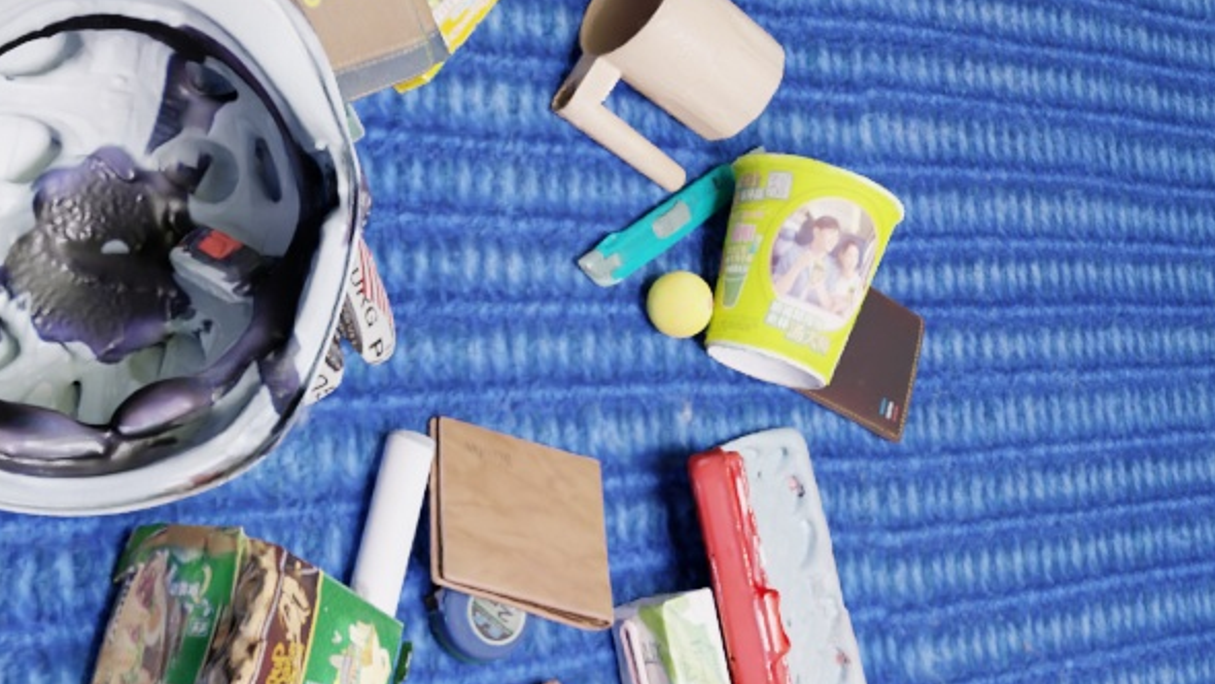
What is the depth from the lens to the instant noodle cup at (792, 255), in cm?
118.0
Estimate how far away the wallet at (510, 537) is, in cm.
103.4
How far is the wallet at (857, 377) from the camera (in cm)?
125.7
